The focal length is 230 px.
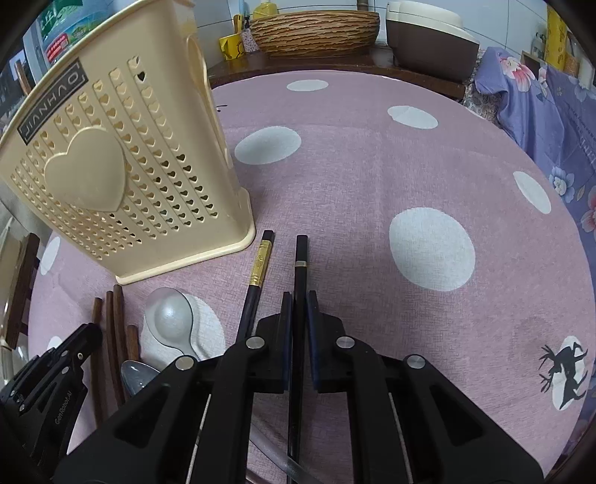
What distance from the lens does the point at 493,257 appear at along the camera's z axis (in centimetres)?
12.6

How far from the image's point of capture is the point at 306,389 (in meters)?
0.102

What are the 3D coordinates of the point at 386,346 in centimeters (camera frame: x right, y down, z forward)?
(4.8, 5.8, 11.0)

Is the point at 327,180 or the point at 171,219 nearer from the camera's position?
the point at 171,219

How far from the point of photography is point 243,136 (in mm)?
243

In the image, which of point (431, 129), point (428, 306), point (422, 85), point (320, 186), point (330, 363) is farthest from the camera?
point (422, 85)

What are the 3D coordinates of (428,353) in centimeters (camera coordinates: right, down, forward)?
(7.3, 6.4, 10.3)

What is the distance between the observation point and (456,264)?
12.9 cm

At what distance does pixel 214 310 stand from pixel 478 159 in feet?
0.970

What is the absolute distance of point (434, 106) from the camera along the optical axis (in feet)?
0.860

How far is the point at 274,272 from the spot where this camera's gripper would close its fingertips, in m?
0.027

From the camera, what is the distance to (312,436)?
0.086 m

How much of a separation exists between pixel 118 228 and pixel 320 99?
298 mm

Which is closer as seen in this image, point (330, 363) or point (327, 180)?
point (330, 363)

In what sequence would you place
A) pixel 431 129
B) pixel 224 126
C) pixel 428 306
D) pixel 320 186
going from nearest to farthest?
pixel 428 306 → pixel 320 186 → pixel 431 129 → pixel 224 126

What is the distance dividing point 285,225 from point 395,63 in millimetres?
546

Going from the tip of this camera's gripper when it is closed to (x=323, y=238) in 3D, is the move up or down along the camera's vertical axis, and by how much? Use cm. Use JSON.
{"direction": "up", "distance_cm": 3.8}

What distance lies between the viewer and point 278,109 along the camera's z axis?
275 mm

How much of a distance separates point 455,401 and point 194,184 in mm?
137

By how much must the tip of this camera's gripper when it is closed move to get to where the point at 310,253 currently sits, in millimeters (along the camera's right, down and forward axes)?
(7, -28, 19)

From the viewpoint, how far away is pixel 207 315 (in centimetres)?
13.1

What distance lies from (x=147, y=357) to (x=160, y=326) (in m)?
0.026

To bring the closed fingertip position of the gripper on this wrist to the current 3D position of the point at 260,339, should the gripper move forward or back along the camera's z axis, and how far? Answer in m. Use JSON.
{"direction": "back", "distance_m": 0.052}

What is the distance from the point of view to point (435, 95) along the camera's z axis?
29.0cm

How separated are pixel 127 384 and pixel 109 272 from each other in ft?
0.375

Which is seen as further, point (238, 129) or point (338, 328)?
point (238, 129)

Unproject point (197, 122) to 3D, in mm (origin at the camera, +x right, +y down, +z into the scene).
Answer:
(-43, -50, 81)
